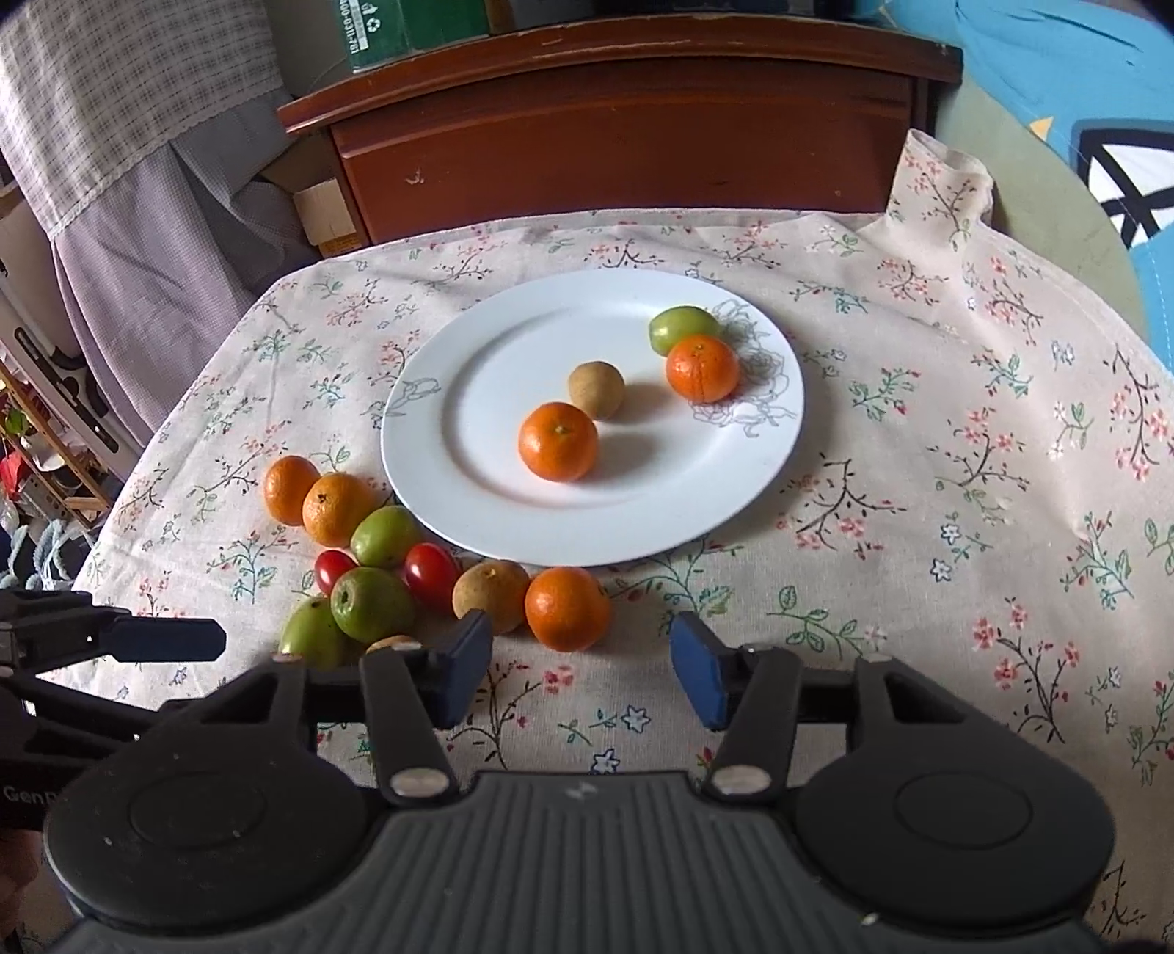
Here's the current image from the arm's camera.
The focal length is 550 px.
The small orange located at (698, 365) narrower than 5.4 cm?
yes
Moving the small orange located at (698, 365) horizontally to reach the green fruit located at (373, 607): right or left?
left
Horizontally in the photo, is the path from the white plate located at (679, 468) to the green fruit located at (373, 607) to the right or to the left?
left
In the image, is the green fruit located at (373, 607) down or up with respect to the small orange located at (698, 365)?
down
